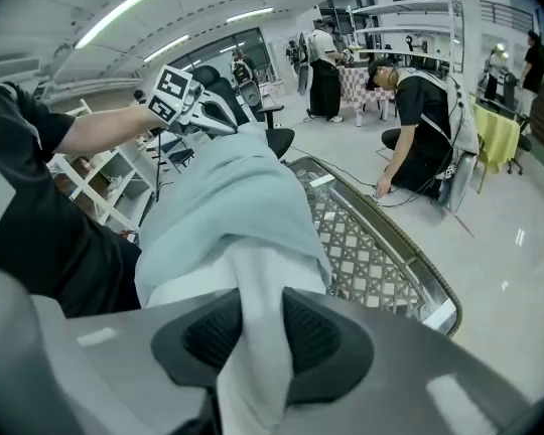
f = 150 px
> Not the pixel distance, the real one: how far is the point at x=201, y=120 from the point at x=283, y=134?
1.01 meters.
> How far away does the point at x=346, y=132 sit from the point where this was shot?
1.80 meters.
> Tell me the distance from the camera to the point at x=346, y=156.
1.50 meters.
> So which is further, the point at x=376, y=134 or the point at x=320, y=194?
The point at x=376, y=134.
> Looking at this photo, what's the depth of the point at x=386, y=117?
1.73 meters.
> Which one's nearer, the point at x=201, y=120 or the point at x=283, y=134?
The point at x=201, y=120.
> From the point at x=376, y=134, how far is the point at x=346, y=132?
0.40 meters.
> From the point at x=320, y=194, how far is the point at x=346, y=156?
1.40 meters.
